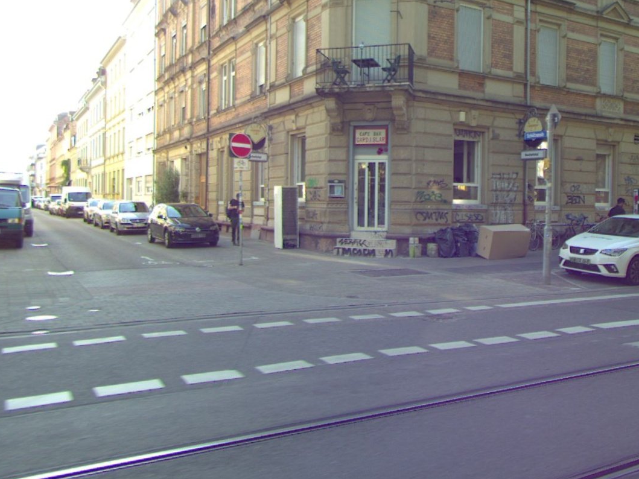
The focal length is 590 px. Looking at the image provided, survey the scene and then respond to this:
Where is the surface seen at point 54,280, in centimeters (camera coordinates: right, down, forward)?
(-498, 72, 1149)

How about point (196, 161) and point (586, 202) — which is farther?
point (196, 161)

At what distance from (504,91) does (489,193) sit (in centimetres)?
324

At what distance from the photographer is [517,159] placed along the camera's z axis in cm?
1925

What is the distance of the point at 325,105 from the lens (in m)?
17.0

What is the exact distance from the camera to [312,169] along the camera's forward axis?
61.1 ft

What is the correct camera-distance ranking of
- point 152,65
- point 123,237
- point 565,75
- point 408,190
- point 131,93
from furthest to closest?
point 131,93, point 152,65, point 123,237, point 565,75, point 408,190

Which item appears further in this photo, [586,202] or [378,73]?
[586,202]

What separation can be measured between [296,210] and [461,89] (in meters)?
6.52

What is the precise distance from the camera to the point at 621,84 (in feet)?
71.5

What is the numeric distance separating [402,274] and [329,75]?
7700 millimetres

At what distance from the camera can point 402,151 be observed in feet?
56.4

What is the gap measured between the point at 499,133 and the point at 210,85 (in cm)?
1519

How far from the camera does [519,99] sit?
61.4 feet

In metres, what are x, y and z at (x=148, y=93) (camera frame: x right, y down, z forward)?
(-11.87, -9.79, 41.23)

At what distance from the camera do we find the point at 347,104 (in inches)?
695

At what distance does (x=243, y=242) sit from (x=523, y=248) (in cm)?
896

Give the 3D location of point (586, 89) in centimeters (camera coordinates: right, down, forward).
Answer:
(966, -522, 2084)

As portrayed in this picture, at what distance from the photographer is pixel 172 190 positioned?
33.7m

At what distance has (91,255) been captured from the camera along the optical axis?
15.8m

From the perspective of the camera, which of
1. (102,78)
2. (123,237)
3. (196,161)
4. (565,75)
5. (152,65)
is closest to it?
(565,75)

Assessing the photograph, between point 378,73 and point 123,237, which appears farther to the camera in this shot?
point 123,237

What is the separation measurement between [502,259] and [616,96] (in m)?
10.6
